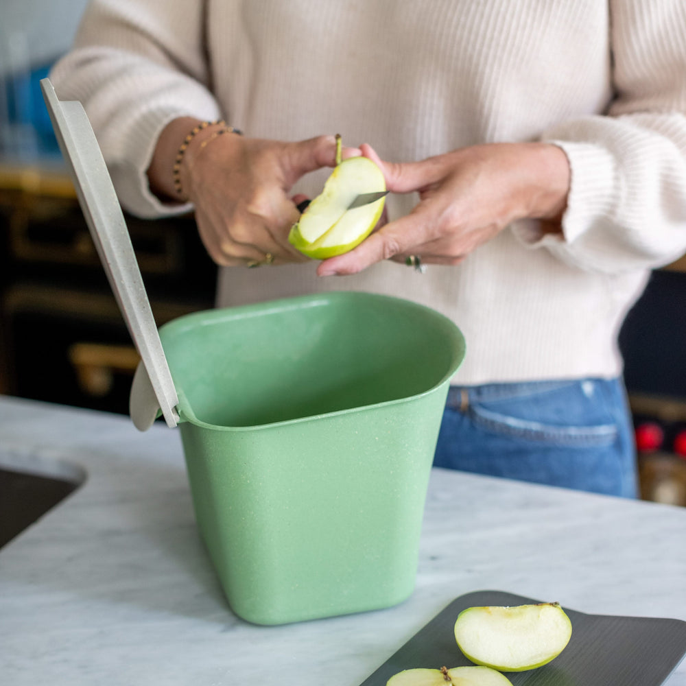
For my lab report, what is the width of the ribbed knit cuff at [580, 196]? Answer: Roughly 3.5 inches.
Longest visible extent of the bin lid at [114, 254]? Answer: Roughly 8.4 inches.
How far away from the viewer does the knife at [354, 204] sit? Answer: Roughly 34.7 inches.
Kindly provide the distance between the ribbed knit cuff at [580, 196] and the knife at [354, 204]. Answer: Roughly 7.9 inches.
